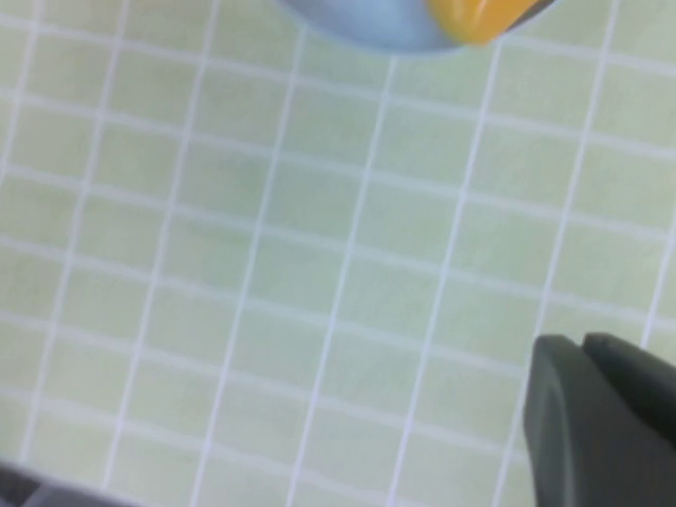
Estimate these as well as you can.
Q1. How far off is the surface at (18,352) from whoever took this picture?
A) 0.18 meters
B) 0.35 meters
C) 0.68 meters
A1. B) 0.35 meters

Q2. Checking: how far is the surface at (218,118) from my camera right now?
A) 0.18 meters
B) 0.34 meters
A2. B) 0.34 meters

Q3. camera distance: the surface at (75,341) less than the surface at (580,376)?
A) Yes
B) No
A3. B) No

Q4. Is the surface at (150,20) more than 0.6 meters from where the picture was taken?
A) Yes
B) No
A4. B) No

Q5. How far back from the lens is the surface at (31,100)?
A) 0.17 meters
B) 0.35 meters
C) 0.73 meters
D) 1.53 meters
A5. B) 0.35 meters

